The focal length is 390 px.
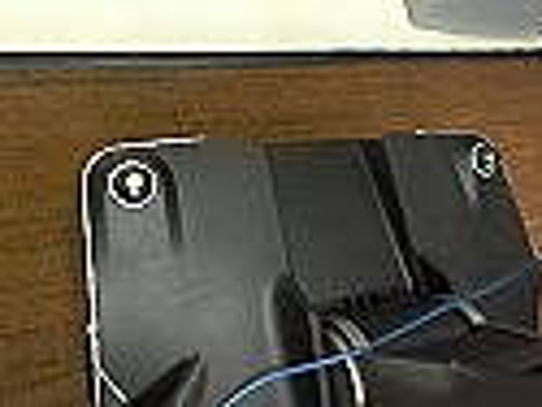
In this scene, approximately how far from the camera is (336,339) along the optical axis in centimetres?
40.9

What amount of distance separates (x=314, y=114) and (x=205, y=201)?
34.2 cm

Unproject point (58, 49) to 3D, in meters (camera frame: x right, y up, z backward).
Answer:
(-0.413, 0.300, -0.753)

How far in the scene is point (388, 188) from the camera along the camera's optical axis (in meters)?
0.590

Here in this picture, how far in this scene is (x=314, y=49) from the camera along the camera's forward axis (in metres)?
0.909

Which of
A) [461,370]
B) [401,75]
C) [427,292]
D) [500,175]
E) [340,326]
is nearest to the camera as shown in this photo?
[461,370]

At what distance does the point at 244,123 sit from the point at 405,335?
424 millimetres

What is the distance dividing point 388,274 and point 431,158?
19.9 cm

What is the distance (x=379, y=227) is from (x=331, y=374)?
25.2 centimetres

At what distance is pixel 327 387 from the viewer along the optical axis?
1.325 feet

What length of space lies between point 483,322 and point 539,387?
19.0cm

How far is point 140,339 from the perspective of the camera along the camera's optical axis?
413mm

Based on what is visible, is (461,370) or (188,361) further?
(461,370)

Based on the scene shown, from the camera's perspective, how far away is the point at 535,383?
260 mm

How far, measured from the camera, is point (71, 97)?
2.004ft

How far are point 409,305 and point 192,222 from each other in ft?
0.880

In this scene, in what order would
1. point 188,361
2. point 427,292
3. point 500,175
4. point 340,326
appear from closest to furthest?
1. point 188,361
2. point 340,326
3. point 427,292
4. point 500,175

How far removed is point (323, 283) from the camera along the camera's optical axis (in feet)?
1.709

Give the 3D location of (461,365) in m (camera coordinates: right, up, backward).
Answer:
(0.149, -0.127, -0.311)

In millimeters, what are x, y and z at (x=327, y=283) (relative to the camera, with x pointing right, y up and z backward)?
(74, -106, -523)

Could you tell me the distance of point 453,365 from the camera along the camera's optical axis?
1.020ft

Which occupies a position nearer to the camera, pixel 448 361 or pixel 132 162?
pixel 448 361
